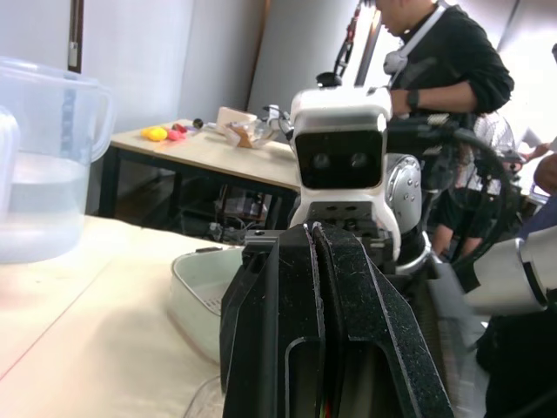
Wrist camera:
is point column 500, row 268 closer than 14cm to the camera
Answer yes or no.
No
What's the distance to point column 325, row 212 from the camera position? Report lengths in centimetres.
The depth is 17.7cm.
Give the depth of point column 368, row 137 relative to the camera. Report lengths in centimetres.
Its depth is about 15.0cm.
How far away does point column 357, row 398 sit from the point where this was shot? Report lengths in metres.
0.060m or so.
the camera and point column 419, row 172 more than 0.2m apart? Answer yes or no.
Yes
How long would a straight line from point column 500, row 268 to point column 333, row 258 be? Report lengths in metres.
Roughly 0.305m.
